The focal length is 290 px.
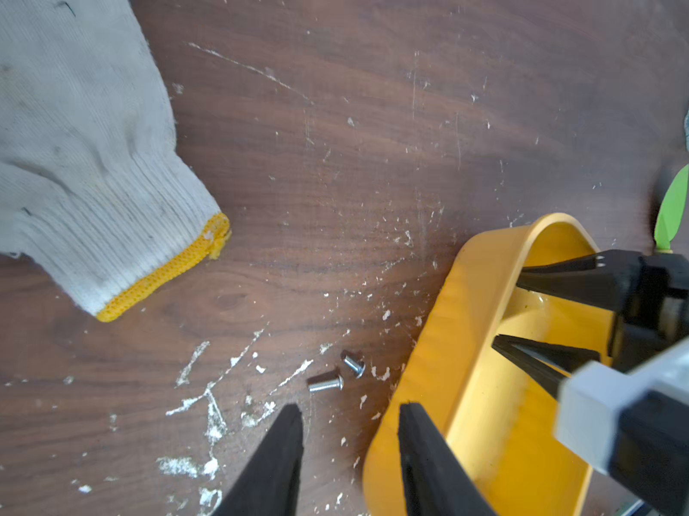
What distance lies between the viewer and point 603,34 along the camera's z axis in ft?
1.031

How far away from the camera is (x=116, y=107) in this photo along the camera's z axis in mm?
130

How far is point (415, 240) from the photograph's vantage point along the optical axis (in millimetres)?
221

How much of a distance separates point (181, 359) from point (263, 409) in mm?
57

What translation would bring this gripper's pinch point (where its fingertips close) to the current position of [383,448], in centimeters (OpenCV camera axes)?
(2.4, 6.7, 9.4)

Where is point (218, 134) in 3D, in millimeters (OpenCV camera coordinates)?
(-69, -64, 159)

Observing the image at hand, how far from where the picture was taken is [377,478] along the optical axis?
0.182 meters

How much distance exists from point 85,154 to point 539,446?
37.1 cm

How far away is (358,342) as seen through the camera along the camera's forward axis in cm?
20.5

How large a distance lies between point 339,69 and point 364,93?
0.84 inches

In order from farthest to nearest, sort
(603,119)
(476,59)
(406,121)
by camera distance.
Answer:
(603,119)
(476,59)
(406,121)

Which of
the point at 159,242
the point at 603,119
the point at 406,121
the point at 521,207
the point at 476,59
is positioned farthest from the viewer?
the point at 603,119

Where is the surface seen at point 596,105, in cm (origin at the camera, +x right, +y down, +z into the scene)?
(27.9, -15.8, 31.6)

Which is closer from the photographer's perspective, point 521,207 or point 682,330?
point 682,330

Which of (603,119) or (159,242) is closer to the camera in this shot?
(159,242)

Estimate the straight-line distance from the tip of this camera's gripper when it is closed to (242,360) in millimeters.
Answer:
98

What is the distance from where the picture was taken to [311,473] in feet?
0.645

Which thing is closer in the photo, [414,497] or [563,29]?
[414,497]

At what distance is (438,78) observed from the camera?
8.70 inches

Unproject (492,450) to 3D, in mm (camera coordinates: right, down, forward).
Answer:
(138, 169, 272)

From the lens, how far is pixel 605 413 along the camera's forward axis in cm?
10.9

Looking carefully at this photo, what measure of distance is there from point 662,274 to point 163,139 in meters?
0.269

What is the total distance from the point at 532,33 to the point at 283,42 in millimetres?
241

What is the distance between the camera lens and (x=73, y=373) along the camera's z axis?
0.458ft

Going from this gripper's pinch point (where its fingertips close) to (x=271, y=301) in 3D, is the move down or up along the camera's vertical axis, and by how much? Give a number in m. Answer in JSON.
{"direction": "up", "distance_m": 0.025}

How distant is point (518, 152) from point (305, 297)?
233 mm

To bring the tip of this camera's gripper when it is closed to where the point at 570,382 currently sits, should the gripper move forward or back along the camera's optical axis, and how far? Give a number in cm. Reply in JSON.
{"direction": "forward", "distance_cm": 2.5}
